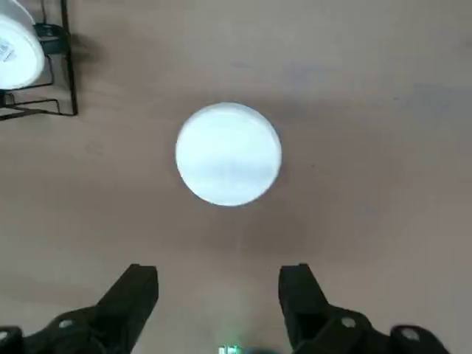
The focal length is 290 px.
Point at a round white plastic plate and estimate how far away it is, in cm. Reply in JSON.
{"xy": [228, 154], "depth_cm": 46.8}
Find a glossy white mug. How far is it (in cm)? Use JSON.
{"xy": [18, 54], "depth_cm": 33.2}
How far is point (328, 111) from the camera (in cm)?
45.9
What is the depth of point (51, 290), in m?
0.652
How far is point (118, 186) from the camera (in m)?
0.538
